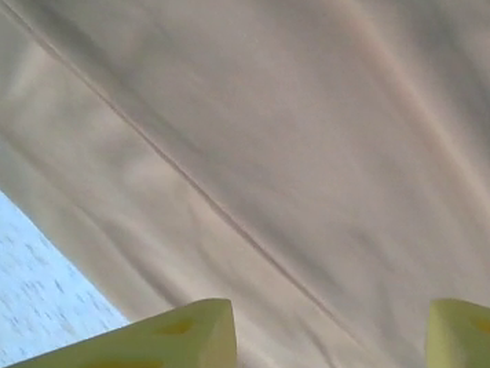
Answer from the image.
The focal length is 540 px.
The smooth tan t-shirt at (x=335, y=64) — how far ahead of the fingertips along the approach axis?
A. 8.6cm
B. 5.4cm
A. 8.6cm

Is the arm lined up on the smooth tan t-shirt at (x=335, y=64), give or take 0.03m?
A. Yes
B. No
A. Yes

